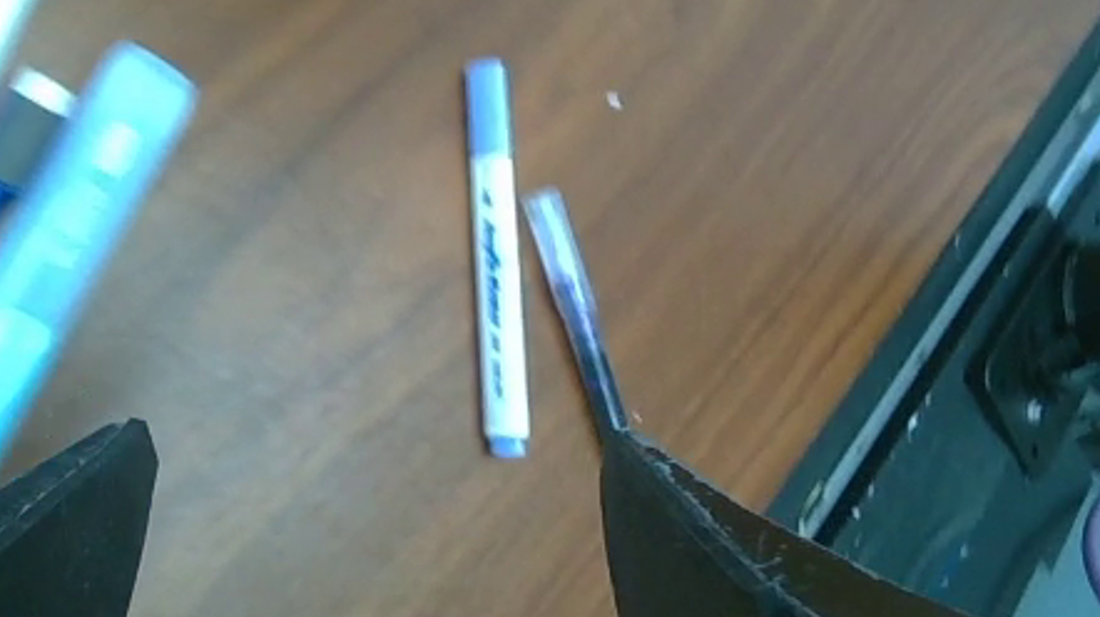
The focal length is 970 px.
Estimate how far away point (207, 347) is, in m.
0.257
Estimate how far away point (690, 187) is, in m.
0.363
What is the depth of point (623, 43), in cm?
35.1
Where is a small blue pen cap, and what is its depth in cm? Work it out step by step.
Pixel: (486, 73)
Edge pixels: (486, 58), (490, 152)
Apparent size = √((490 − 486)² + (152 − 58)²) = 94 px
True size ≈ 3.0 cm
Distance from the camera = focal length × true size ÷ apparent size = 970 × 3.0 ÷ 94 = 31.0 cm
